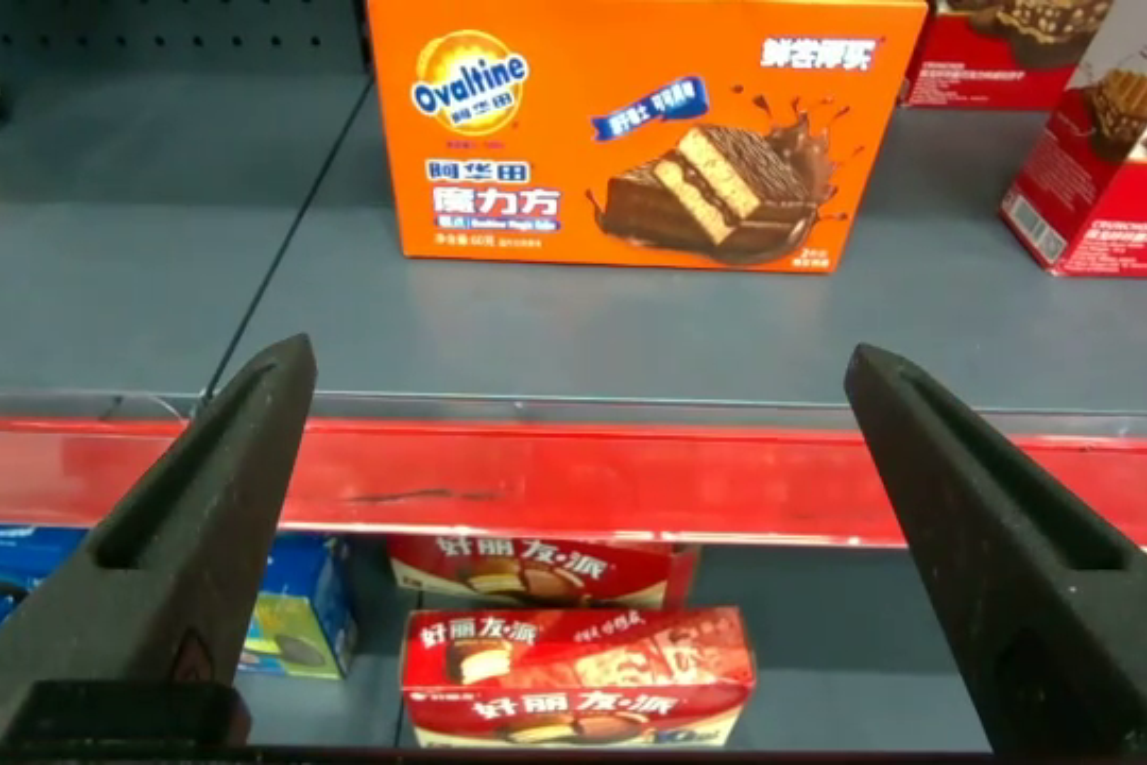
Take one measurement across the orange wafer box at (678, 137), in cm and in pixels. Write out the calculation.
Real size ≈ 17.8 cm
Opposite edges: (385, 137), (882, 137)
Apparent size = 882 - 385 = 497 px
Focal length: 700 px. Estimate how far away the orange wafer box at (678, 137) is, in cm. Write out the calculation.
Depth = focal length × real size / apparent size = 700 × 17.8 / 497 = 25.1 cm
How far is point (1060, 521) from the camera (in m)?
0.083
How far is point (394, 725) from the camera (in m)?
0.533
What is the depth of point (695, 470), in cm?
22.6
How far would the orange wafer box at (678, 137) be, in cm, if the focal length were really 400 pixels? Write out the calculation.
Depth = focal length × real size / apparent size = 400 × 17.8 / 497 = 14.3 cm
